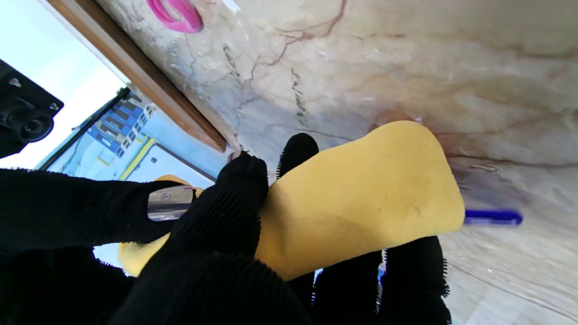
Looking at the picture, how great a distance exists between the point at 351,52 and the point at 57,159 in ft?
3.92

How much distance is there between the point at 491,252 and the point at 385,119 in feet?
0.31

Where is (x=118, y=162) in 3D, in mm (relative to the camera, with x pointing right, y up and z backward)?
(-567, 29, -847)

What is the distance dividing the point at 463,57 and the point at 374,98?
0.116 ft

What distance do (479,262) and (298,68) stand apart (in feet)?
0.50

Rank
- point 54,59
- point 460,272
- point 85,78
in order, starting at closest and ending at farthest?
point 460,272
point 54,59
point 85,78

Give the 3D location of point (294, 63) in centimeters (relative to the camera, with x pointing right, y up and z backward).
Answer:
(0.6, 4.9, -11.3)

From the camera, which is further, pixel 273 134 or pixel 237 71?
pixel 273 134

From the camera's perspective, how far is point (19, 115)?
0.402ft

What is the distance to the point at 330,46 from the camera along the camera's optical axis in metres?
0.09

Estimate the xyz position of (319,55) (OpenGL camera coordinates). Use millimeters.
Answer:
(14, 46, -97)

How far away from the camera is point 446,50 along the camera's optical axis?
0.06m

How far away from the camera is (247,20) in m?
0.11

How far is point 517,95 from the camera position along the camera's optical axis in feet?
0.20

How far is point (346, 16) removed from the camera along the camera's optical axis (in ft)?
0.25

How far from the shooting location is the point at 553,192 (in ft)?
0.25

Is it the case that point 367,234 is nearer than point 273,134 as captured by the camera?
Yes

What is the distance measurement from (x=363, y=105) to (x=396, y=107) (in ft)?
0.05

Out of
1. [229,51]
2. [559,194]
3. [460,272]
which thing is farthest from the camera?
[460,272]

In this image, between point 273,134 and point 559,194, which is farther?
point 273,134

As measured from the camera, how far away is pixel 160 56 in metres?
0.25

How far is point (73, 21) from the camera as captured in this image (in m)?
0.38

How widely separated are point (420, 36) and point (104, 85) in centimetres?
117.8
